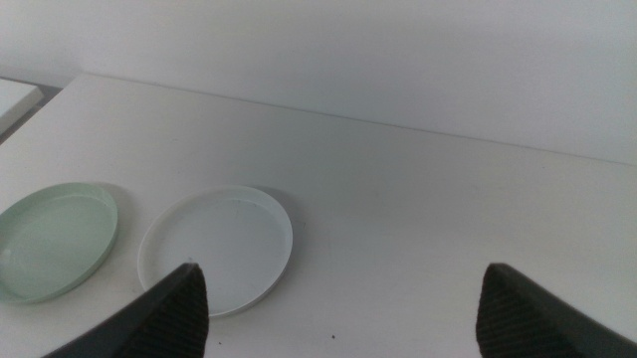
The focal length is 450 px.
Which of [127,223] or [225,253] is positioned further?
[127,223]

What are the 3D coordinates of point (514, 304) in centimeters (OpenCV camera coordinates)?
(4.3, 2.8, 9.9)

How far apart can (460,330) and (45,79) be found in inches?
36.05

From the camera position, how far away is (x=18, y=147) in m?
0.72

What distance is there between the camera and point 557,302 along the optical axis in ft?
0.31

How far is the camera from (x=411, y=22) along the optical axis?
0.57 metres

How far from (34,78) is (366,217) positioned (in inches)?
30.85

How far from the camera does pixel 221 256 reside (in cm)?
55.9

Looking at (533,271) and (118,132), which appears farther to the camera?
(118,132)

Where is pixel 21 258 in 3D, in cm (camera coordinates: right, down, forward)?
(-38.3, 10.3, 58.1)

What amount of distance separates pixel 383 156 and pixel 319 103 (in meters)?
0.14

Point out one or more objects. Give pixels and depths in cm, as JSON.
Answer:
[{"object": "white bowl", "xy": [216, 248], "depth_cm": 56.8}, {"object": "green bowl", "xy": [55, 239], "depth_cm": 59.7}]

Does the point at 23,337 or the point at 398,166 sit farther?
the point at 398,166

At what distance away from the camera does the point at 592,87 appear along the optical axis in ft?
1.84

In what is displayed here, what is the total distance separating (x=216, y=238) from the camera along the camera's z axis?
57.8 cm

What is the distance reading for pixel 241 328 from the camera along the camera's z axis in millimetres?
502

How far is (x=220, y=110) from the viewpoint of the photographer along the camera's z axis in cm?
74.3

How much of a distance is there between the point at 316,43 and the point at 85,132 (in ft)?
1.32
